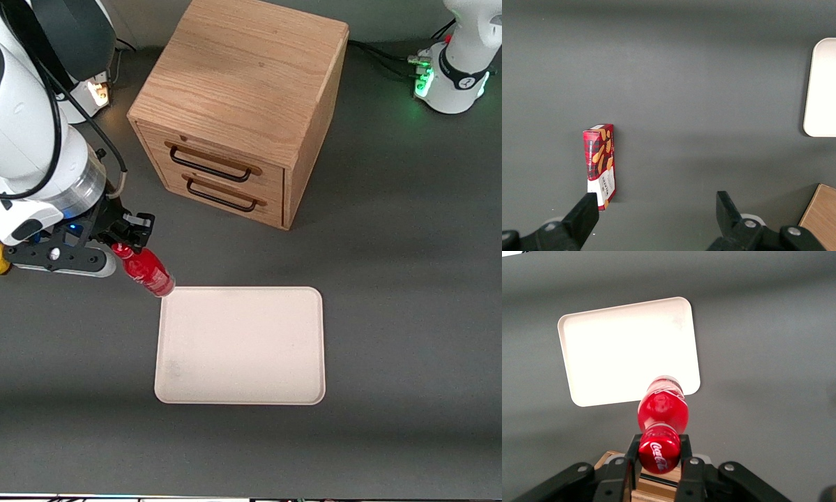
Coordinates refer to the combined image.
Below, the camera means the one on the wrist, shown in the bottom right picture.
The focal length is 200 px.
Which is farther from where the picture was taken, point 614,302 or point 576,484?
point 614,302

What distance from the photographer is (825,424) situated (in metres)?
0.56

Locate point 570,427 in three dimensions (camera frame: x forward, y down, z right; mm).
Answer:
(603, 153, -304)

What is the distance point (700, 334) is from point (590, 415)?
15.52 inches

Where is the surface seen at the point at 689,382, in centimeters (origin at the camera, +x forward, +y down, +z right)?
(56.4, 1.6, 5.1)

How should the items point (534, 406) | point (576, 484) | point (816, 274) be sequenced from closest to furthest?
1. point (576, 484)
2. point (816, 274)
3. point (534, 406)

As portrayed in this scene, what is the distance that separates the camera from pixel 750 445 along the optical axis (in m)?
0.58

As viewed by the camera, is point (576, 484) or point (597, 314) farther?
point (597, 314)

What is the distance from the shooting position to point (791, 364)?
545 millimetres

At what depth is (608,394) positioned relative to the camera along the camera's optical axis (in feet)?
1.91

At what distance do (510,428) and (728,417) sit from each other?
662 mm

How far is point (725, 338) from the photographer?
1.792ft

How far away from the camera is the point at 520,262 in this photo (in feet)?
1.80

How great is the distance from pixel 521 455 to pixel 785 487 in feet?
2.67

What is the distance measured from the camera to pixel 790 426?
56.8cm

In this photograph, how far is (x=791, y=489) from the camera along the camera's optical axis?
592 mm

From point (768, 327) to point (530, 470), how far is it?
0.83 metres

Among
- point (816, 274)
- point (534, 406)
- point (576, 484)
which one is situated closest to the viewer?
point (576, 484)

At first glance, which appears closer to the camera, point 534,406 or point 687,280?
point 687,280

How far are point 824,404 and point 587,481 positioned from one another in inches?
25.69

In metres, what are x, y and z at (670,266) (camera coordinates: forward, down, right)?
(0.530, -0.292, -0.003)

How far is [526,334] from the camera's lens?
574mm

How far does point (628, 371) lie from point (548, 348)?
0.797 ft
